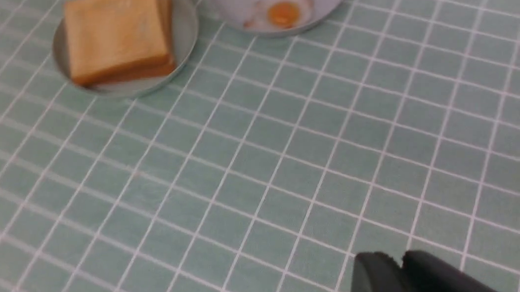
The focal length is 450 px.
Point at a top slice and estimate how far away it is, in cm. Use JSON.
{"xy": [116, 38], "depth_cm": 53.6}
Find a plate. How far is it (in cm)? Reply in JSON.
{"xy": [132, 89], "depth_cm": 55.3}
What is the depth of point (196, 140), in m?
0.516
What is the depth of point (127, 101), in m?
0.556
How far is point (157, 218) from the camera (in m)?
0.475
